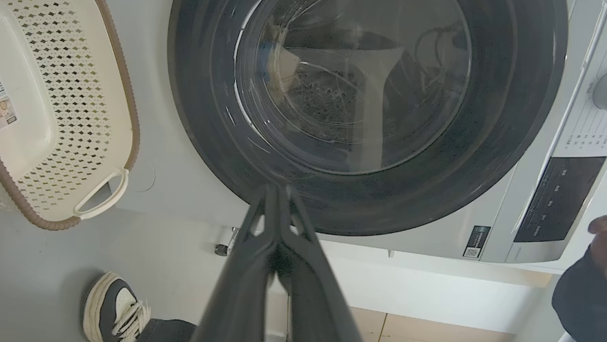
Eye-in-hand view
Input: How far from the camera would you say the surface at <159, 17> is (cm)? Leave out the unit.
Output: 43.0
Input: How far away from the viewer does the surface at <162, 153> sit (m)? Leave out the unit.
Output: 0.542
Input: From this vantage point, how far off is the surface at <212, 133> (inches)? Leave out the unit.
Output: 19.0
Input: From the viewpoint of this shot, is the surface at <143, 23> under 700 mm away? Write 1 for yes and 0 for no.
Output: 1
